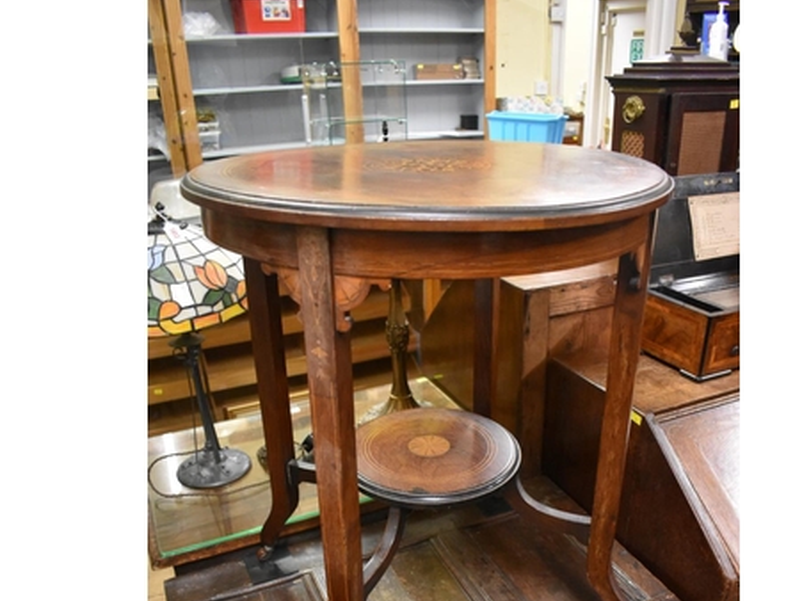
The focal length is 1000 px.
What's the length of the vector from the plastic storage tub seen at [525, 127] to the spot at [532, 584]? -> They're about 219 cm apart.
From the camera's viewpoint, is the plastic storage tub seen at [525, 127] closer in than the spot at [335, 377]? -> no
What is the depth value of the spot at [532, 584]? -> Somewhere near 283 cm.
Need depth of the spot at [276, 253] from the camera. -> About 216 cm from the camera.
